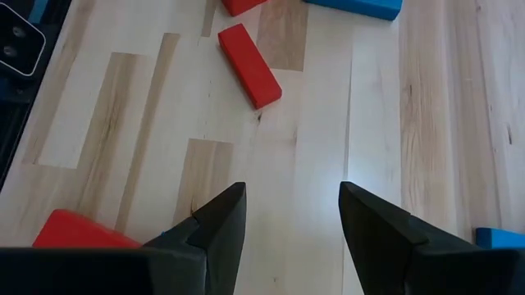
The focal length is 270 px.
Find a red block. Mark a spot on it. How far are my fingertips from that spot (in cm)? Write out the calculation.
Where the fingertips would meet: pixel (292, 194), depth ≈ 10.9 cm
Red block: pixel (261, 86), depth ≈ 21.9 cm
Forward = object depth − fingertip depth = 21.9 − 10.9 = 11.0 cm
Right of the fingertips ≈ -1.5 cm
Down from the fingertips ≈ -7.0 cm
Distance = √(forward² + right² + down²) = √(11.0² + (-1.5)² + (-7.0)²) = 13.1 cm
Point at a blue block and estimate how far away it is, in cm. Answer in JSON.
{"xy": [493, 238], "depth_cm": 18.9}
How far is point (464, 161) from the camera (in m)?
0.22
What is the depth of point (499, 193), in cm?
21.2
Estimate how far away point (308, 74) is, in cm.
23.8
